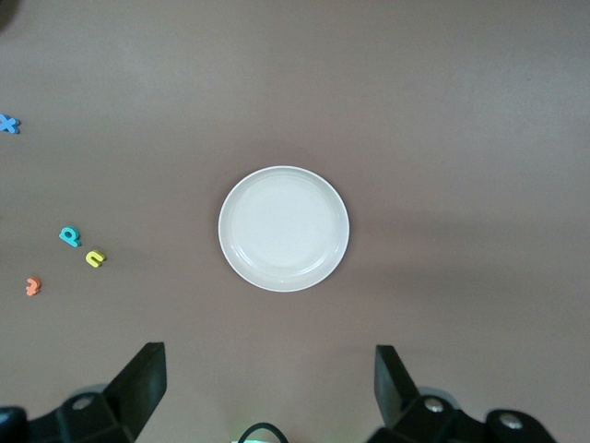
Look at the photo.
In this picture, how far from the camera is point column 212, row 221 in centimetres? Format: JSON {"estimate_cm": 56.7}
Report the point-to-point distance between point column 203, row 293 and point column 276, row 330. Give it in centimetres. Format: JSON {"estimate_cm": 14.0}
How much more distant from the viewpoint is point column 302, row 17 than point column 417, row 420 in centimetres? Format: JSON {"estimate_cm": 39.4}
I'd like the distance from the camera to point column 300, row 189. Give it in centimetres. Format: JSON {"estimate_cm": 54.6}
